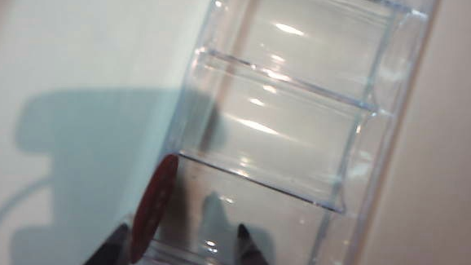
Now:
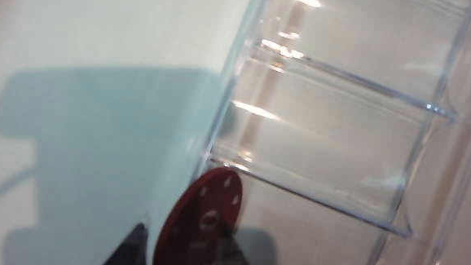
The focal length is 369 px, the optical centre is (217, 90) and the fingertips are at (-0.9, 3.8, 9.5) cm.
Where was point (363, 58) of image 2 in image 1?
[302, 63]
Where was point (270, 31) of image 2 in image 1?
[223, 43]
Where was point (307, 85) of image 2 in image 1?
[256, 87]
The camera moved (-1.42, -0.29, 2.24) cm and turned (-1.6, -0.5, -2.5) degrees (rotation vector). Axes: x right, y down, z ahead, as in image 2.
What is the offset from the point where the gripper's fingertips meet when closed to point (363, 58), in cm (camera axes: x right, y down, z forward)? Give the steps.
Match in image 1: (302, 63)
Lens distortion: small
With the camera's turn undone = (302, 63) rotated by (1.6, 0.5, 2.5) degrees = (307, 56)
Parallax in x = 307 - 363 = -56 px
Pixels from centre = 307 - 217 = 90 px
Depth = (focal length · move right - pixels from centre · move ahead) / parallax = (369 · (-1.42) - 90 · 2.24) / (-56) = (-523.98 - 201.6) / (-56) = -725.58 / (-56) = 13.0 cm
Right of the camera = (x - centre x) · depth / focal length = (363 - 217) · 13.0 / 369 = 5.1 cm
Down from the camera = (y - centre y) · depth / focal length = (58 - 90) · 13.0 / 369 = -1.1 cm
From the fingertips = (right, down, depth) - fingertips = (5.1, -1.1, 13.0) - (-0.9, 3.8, 9.5) = (6.0, -4.9, 3.5) cm
Between the fingers? no
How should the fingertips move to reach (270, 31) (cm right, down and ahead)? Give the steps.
Match in image 1: (223, 43)
Lens distortion: small
With the camera's turn undone = (223, 43) rotated by (1.6, 0.5, 2.5) degrees = (229, 33)
Parallax in x = 229 - 270 = -41 px
Pixels from centre = 229 - 217 = 12 px
Depth = (focal length · move right - pixels from centre · move ahead) / parallax = (369 · (-1.42) - 12 · 2.24) / (-41) = (-523.98 - 26.88) / (-41) = -550.86 / (-41) = 13.4 cm
Right of the camera = (x - centre x) · depth / focal length = (270 - 217) · 13.4 / 369 = 1.9 cm
Down from the camera = (y - centre y) · depth / focal length = (31 - 90) · 13.4 / 369 = -2.1 cm
From the fingertips = (right, down, depth) - fingertips = (1.9, -2.1, 13.4) - (-0.9, 3.8, 9.5) = (2.8, -5.9, 3.9) cm
Between the fingers? no
